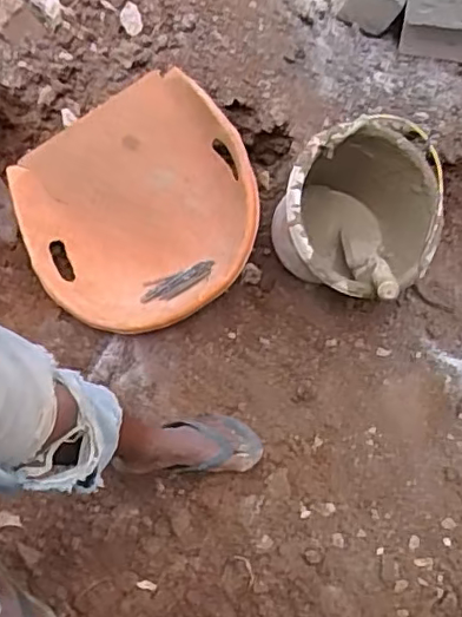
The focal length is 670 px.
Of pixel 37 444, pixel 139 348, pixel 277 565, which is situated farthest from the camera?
pixel 139 348

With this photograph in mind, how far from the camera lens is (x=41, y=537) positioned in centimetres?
120.5

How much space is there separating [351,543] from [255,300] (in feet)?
1.63

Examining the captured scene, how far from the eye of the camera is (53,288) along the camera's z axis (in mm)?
1300

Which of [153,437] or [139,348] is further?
[139,348]

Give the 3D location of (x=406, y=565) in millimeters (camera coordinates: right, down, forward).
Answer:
(315, 464, 1169)

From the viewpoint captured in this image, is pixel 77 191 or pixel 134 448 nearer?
pixel 134 448

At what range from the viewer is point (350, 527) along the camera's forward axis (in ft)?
3.94

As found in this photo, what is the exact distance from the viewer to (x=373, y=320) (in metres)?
1.31

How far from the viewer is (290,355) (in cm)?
129.7

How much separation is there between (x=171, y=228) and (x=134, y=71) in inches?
11.49

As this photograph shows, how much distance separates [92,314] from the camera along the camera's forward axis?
127.3 centimetres

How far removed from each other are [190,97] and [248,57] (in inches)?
5.42

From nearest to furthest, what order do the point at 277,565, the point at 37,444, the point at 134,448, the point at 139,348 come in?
the point at 37,444 → the point at 134,448 → the point at 277,565 → the point at 139,348

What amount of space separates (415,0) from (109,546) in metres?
1.14

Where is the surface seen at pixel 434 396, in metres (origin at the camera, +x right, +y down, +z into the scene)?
(0.392, 0.171, 1.264)

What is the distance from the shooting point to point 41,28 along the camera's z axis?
125.6 centimetres

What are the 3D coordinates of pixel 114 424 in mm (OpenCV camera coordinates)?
(-159, 159, 914)

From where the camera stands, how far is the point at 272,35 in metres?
1.26

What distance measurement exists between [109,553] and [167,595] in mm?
130

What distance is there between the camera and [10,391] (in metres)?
0.64

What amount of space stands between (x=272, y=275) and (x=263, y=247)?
2.36 inches

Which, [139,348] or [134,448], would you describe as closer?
[134,448]
